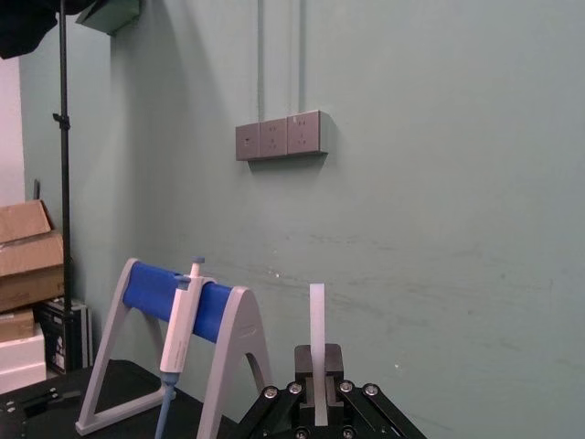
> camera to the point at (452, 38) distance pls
618 millimetres
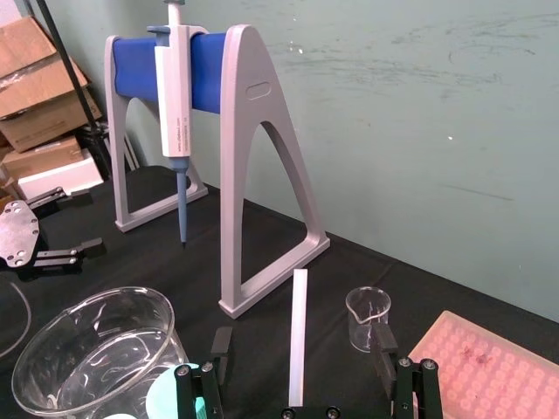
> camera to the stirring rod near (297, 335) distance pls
166 millimetres
